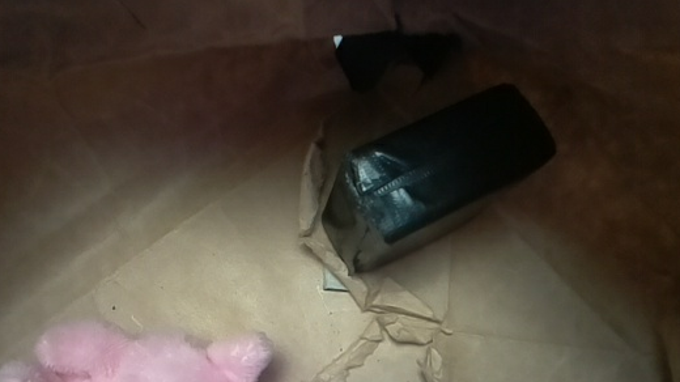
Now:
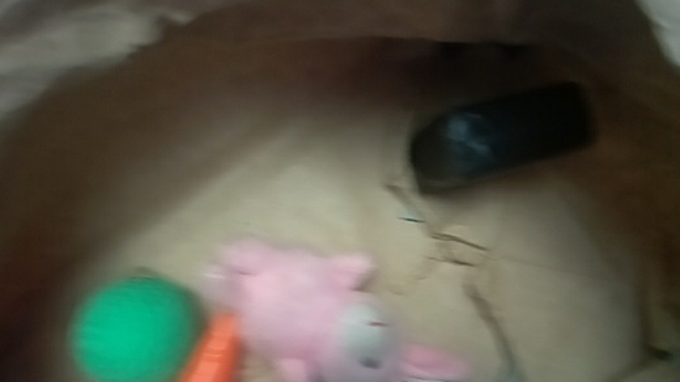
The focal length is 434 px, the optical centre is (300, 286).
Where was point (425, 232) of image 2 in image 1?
[353, 304]
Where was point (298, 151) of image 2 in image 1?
[182, 212]
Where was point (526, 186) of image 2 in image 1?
[479, 234]
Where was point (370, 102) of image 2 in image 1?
[270, 149]
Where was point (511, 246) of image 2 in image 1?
[471, 314]
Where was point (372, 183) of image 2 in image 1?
[278, 247]
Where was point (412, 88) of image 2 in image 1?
[321, 129]
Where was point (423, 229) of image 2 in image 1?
[349, 301]
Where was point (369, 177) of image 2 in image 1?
[274, 239]
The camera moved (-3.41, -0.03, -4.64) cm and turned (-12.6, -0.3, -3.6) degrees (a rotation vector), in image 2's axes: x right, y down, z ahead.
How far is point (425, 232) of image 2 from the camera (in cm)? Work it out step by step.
Match in image 1: (353, 304)
Lens distortion: small
Without the rotation = (353, 304) rotated by (12.6, 0.3, 3.6) degrees = (358, 211)
Parallax in x = 358 - 425 = -67 px
Pixels from centre = 358 - 300 = 58 px
Depth = (focal length · move right - pixels from centre · move ahead) / parallax = (434 · (-3.41) - 58 · (-4.64)) / (-67) = (-1479.94 - (-269.12)) / (-67) = -1210.82 / (-67) = 18.1 cm
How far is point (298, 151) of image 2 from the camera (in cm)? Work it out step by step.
Match in image 1: (182, 212)
Lens distortion: small
Without the rotation = (182, 212) rotated by (12.6, 0.3, 3.6) degrees = (185, 101)
Parallax in x = 185 - 298 = -113 px
Pixels from centre = 185 - 300 = -115 px
Depth = (focal length · move right - pixels from centre · move ahead) / parallax = (434 · (-3.41) - (-115) · (-4.64)) / (-113) = (-1479.94 - 533.6) / (-113) = -2013.54 / (-113) = 17.8 cm
